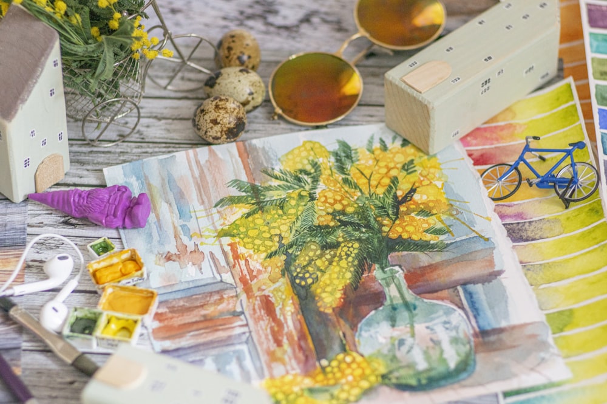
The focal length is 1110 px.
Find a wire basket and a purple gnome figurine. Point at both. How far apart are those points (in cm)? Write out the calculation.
Wire basket: pixel (106, 100), depth ≈ 56.2 cm
Purple gnome figurine: pixel (100, 206), depth ≈ 54.5 cm
Offset in the image plane ≈ 5.4 cm
Depth offset = 56.2 - 54.5 = 1.7 cm
Total distance = √(offset in the image plane² + depth offset²) = √(5.4² + 1.7²) = 5.7 cm
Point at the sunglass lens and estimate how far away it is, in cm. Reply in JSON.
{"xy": [315, 88], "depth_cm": 59.8}
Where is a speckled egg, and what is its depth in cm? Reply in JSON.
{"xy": [237, 86], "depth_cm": 59.1}
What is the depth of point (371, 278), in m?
0.53
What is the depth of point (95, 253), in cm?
53.1
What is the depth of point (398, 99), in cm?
56.7
